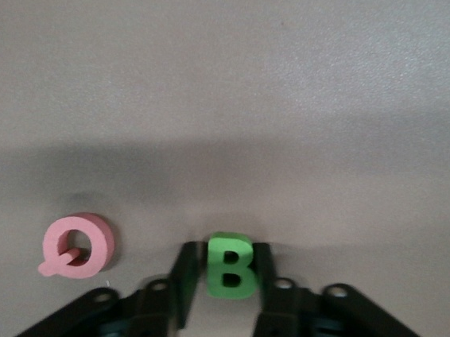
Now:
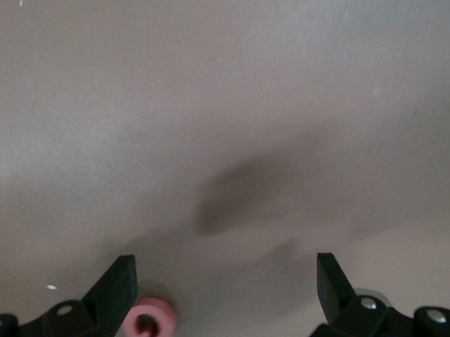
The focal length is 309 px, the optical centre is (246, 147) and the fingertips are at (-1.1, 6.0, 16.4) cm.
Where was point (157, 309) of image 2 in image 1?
[96, 227]
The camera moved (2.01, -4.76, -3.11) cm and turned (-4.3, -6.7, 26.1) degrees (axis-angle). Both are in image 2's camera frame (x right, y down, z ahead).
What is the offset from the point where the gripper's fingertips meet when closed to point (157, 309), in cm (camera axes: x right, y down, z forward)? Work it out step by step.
Same point in image 1: (96, 227)
Lens distortion: small
With the camera's turn undone = (96, 227) rotated by (4.3, 6.7, -26.1) degrees = (182, 247)
Shift in y = 247 - 309 = -62 px
Pixels from centre = 247 - 147 = 100 px
Depth = (focal length * move down - pixels from centre * move ahead) / shift = (309 * (-4.76) - 100 * (-3.11)) / (-62) = (-1470.84 - (-311)) / (-62) = -1159.84 / (-62) = 18.7 cm
Right of the camera = (x - centre x) * depth / focal length = (157 - 246) * 18.7 / 309 = -5.4 cm
Down from the camera = (y - centre y) * depth / focal length = (309 - 147) * 18.7 / 309 = 9.8 cm
From the fingertips = (right, down, depth) - fingertips = (-5.4, 9.8, 18.7) - (-1.1, 6.0, 16.4) = (-4.3, 3.8, 2.3) cm
Between the fingers? no
